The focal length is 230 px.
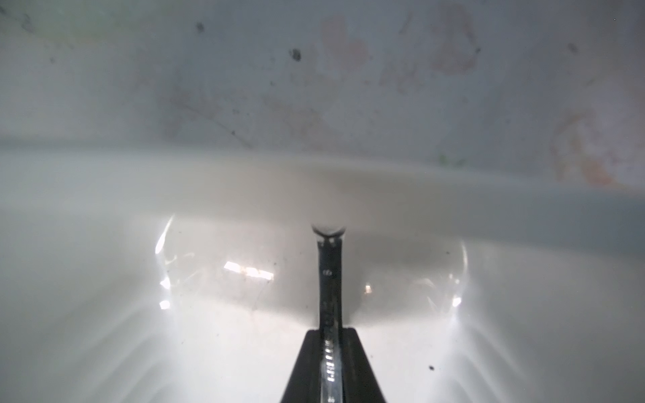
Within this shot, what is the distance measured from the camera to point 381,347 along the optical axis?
0.364 ft

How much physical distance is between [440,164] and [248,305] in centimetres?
9.6

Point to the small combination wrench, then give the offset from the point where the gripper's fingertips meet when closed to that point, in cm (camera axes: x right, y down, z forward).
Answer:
(329, 272), offset (0.2, -2.5, 0.1)

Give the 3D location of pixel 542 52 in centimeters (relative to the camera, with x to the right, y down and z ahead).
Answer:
(7.0, -4.7, 7.3)

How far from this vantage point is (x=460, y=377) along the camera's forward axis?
4.66 inches

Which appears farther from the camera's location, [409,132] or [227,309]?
[227,309]

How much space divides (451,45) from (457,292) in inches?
3.57

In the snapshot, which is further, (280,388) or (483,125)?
(280,388)

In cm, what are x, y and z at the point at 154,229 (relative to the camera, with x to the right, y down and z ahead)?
(-6.6, 0.8, 8.8)

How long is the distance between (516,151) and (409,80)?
0.153ft

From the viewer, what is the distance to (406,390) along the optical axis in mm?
120

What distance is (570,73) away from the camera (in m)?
0.075

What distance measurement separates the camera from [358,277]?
0.324ft

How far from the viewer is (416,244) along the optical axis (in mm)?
94

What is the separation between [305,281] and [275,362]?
0.154 feet

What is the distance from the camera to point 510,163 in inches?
3.28

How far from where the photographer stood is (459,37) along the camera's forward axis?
0.072 meters
